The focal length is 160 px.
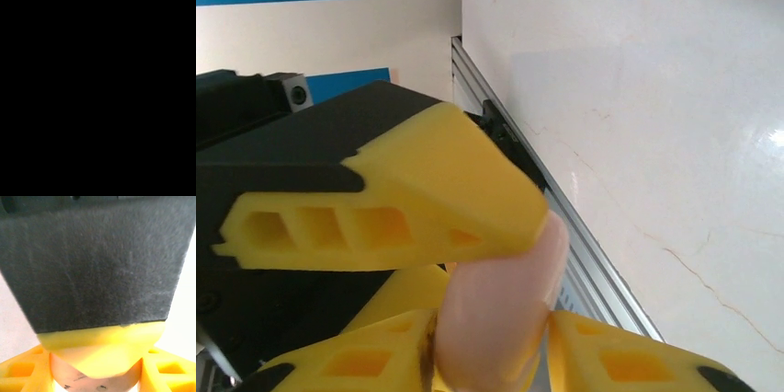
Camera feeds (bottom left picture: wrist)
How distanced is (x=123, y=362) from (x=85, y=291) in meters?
0.035

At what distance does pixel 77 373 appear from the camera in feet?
0.239

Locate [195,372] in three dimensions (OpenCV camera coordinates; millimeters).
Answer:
(37, 30, 62)

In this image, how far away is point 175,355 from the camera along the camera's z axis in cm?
7.5

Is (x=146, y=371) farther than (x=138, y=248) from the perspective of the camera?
Yes

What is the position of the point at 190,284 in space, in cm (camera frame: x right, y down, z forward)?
(14.8, -1.5, 25.8)

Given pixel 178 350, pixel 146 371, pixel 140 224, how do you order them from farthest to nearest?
pixel 178 350 → pixel 146 371 → pixel 140 224

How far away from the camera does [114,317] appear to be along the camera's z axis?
0.045m

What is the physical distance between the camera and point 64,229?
0.123ft

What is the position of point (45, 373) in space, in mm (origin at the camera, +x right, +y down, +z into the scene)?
(-20, 31, 62)

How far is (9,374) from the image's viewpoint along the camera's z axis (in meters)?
0.063

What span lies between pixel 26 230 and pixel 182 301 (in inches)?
10.27

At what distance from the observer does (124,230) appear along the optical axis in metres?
0.038

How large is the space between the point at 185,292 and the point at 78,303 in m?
0.255

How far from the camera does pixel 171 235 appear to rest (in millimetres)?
39

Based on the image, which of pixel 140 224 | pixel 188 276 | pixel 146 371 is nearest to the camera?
pixel 140 224

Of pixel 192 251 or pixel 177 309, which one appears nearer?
pixel 177 309

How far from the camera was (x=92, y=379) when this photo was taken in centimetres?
7.3

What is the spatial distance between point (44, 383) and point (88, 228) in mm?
55

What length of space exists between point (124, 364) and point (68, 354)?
2.4 centimetres

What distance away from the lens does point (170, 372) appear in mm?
70

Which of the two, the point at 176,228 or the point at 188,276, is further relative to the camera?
the point at 188,276
